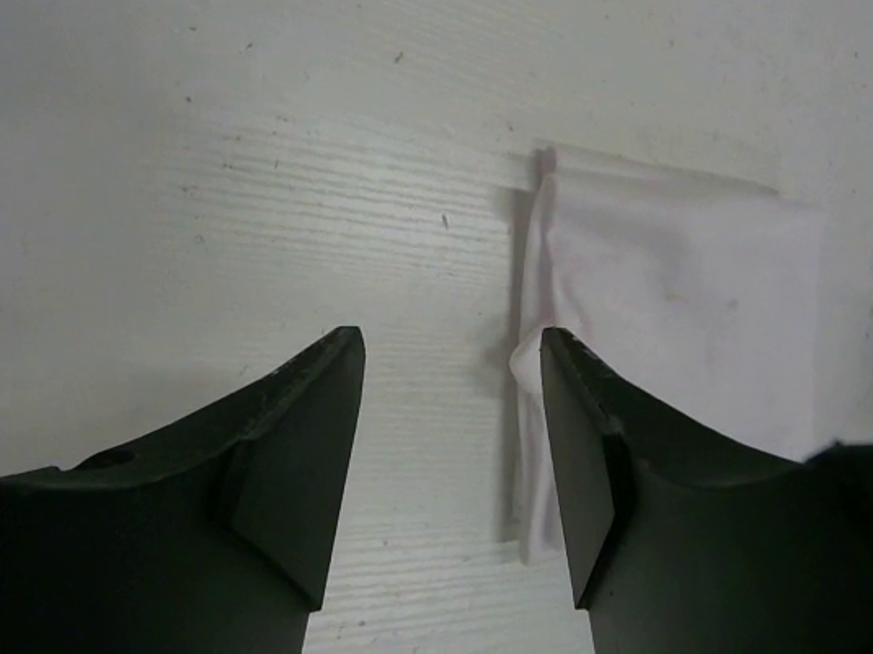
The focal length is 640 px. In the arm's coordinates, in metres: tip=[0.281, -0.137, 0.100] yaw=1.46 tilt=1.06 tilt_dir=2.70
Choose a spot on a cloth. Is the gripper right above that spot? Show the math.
Cloth: at (682, 274)
Going straight down, the gripper lands at: (332, 337)
Error right in the image ≈ 0.172 m
Error up in the image ≈ 0.029 m
Image right, in the arm's axes = (cos(yaw), sin(yaw)) = (cos(1.46), sin(1.46)) = (0.111, 0.994)
Image up, in the arm's axes = (-sin(yaw), cos(yaw)) = (-0.994, 0.111)
Move = error right × image right + error up × image up = 0.172 × (0.111, 0.994) + 0.029 × (-0.994, 0.111) = (-0.010, 0.174) m
Target = tip + move = (0.281, -0.137) + (-0.010, 0.174) = (0.271, 0.037) m
Distance to move = √((-0.010)² + 0.174²) = 0.174 m
Lined up (within 0.02 m)? 0.174 ≥ 0.02, so no
